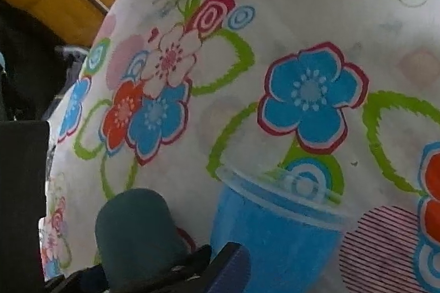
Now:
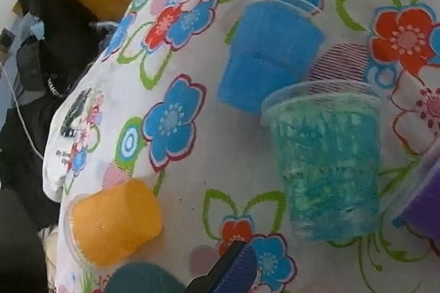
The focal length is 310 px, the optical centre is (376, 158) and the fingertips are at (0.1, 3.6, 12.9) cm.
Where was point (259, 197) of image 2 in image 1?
out of view
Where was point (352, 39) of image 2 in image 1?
[395, 199]
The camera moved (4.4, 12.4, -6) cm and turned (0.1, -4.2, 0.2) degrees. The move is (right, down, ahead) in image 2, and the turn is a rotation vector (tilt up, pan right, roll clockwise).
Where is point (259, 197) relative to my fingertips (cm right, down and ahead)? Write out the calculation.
In image 1: out of view, so can't triangulate
Depth: about 21.8 cm
Right of the camera: about -8.7 cm
Down from the camera: about 2.9 cm
Offset = (right, down, depth) - fingertips = (-8.7, 2.9, 21.8) - (0.1, 3.6, 12.9) = (-8.8, -0.7, 8.9) cm
Between the fingers? no
